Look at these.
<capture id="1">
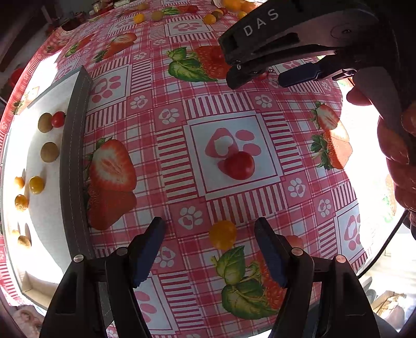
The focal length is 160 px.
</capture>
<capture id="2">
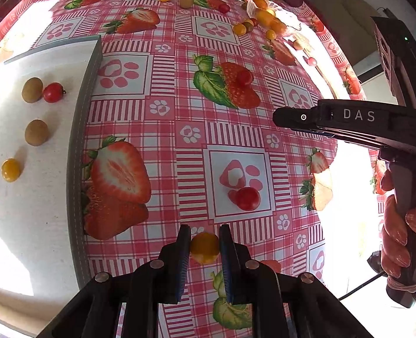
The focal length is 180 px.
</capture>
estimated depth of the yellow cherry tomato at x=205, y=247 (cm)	10.3
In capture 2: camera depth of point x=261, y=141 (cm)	19.7
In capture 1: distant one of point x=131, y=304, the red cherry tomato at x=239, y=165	red cherry tomato at x=239, y=165
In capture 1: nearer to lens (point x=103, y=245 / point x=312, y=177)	point x=103, y=245
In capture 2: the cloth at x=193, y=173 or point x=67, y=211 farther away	cloth at x=193, y=173
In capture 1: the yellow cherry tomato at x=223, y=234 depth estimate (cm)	10.9
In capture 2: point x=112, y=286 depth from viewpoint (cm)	5.6
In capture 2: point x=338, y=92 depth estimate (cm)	30.8
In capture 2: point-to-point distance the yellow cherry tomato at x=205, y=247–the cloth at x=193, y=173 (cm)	7.5
